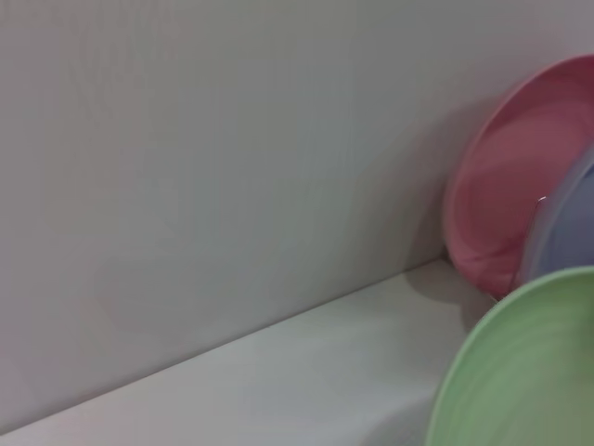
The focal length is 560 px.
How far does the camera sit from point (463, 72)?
1.367 feet

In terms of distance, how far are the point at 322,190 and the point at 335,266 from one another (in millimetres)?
89

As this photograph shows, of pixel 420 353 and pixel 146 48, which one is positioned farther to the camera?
pixel 420 353

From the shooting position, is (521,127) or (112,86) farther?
(521,127)

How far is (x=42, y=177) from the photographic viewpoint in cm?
30.8

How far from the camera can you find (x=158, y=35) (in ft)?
0.942

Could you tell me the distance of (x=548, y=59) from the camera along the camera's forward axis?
1.516 feet

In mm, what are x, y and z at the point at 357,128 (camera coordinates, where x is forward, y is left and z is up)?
(398, -47, 68)

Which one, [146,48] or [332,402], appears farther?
[332,402]

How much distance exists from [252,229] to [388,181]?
0.119 m

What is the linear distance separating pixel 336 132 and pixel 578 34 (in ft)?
0.775

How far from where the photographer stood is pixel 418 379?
44.0 cm

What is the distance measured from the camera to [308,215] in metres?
0.427

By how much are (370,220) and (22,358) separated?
0.275 m

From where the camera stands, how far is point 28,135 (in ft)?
0.954

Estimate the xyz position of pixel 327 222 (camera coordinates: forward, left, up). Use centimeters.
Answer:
(44.3, -2.9, 0.2)

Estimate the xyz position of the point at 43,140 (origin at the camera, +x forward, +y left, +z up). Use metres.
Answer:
(0.296, 0.128, 0.044)

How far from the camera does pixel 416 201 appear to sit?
0.483 meters

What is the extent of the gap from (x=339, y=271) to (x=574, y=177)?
20.2 cm

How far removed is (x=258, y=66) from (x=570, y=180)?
20.4 cm

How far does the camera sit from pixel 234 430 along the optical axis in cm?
41.6
